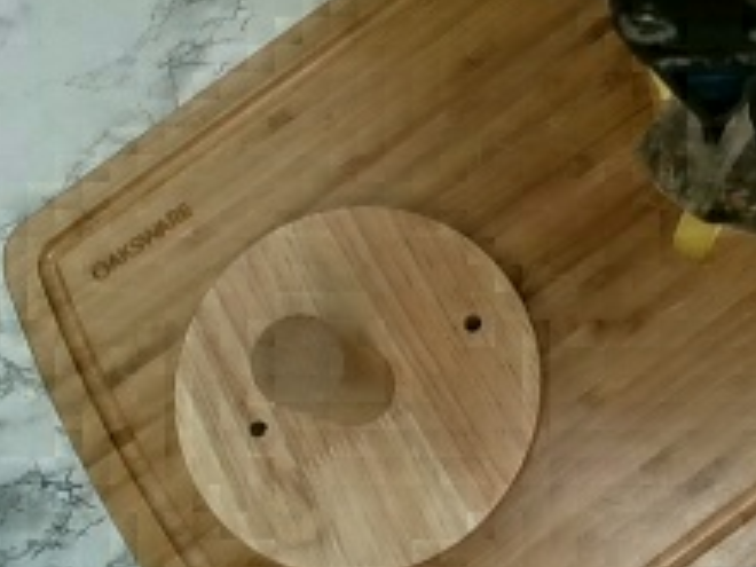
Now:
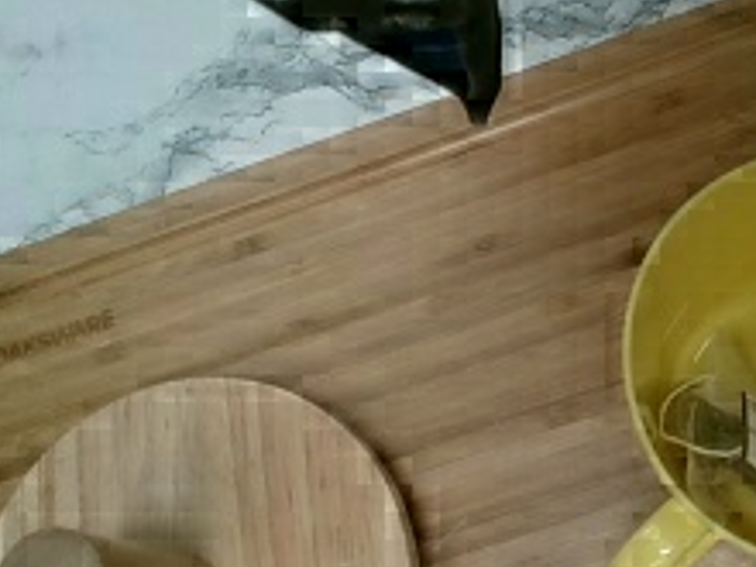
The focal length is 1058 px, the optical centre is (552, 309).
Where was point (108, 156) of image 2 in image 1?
[113, 89]
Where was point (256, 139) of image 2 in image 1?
[240, 36]
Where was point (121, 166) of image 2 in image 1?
[129, 94]
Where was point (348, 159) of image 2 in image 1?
[335, 26]
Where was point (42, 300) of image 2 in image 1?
[119, 215]
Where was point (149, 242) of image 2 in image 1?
[192, 141]
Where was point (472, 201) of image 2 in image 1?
[451, 28]
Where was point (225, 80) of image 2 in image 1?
out of view
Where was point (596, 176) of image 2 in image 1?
out of view
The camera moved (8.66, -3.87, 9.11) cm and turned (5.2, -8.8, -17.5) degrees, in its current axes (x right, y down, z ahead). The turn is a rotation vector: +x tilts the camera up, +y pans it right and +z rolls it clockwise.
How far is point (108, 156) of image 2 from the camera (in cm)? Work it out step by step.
Match in image 1: (113, 89)
Lens distortion: small
With the camera's turn undone = (113, 89) rotated by (-5.2, 8.8, 17.5) degrees = (363, 104)
Shift in x = 363 - 108 = 255 px
Pixels from centre = 363 - 552 = -189 px
Depth = (focal length * move right - pixels from centre * move ahead) / shift = (1058 * 8.66 - (-189) * 9.11) / 255 = (9162.28 - (-1721.79)) / 255 = 10884.07 / 255 = 42.7 cm
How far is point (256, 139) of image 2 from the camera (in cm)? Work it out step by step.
Match in image 1: (240, 36)
Lens distortion: small
With the camera's turn undone = (240, 36) rotated by (-5.2, 8.8, 17.5) degrees = (489, 88)
Shift in x = 489 - 256 = 233 px
Pixels from centre = 489 - 552 = -63 px
Depth = (focal length * move right - pixels from centre * move ahead) / shift = (1058 * 8.66 - (-63) * 9.11) / 233 = (9162.28 - (-573.93)) / 233 = 9736.21 / 233 = 41.8 cm
